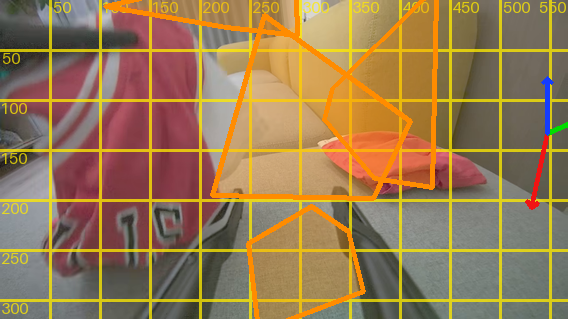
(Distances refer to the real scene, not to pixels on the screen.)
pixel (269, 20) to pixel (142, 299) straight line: 367.2 centimetres
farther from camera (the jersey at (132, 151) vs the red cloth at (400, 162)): the red cloth
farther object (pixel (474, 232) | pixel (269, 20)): pixel (269, 20)
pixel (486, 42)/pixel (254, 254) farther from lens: pixel (486, 42)
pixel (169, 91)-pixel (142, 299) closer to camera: pixel (169, 91)
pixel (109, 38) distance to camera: 13.5 centimetres
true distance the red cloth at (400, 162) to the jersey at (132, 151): 26.8 centimetres
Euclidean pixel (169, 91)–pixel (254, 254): 15.8 centimetres
